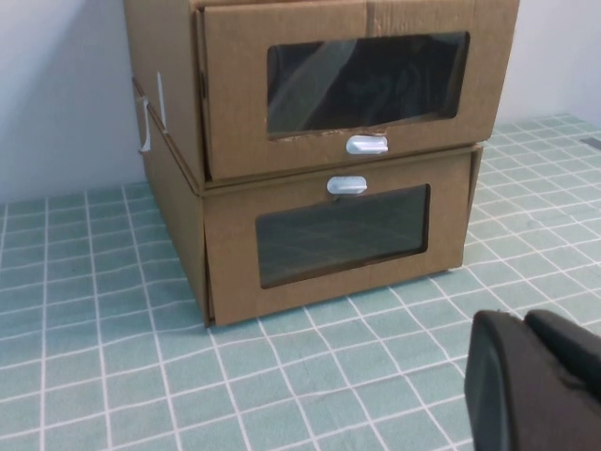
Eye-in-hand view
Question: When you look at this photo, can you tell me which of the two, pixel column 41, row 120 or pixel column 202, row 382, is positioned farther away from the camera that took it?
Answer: Pixel column 41, row 120.

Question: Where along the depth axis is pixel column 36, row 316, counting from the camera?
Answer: 528 mm.

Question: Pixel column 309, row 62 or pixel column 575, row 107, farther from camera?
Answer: Pixel column 575, row 107.

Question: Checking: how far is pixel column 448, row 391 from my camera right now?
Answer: 456 mm.

